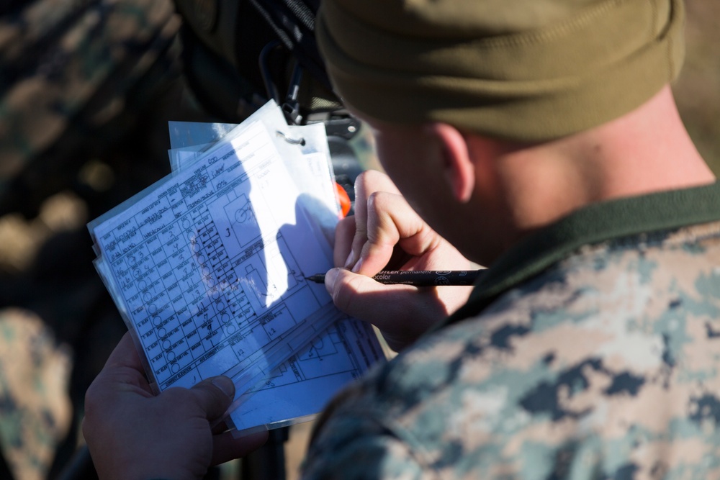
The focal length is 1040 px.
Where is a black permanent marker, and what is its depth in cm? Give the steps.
Pixel: (419, 277)
Opposite edges: (305, 278), (484, 271)
Apparent span = sqrt((484 - 305)^2 + (278 - 271)^2) = 179 px
True span ≈ 11.5 cm
Distance = focal length * true span / apparent span = 1040 * 11.5 / 179 = 66.8 cm
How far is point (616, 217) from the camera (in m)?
0.511
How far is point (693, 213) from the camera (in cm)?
51.3
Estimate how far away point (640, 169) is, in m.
0.524
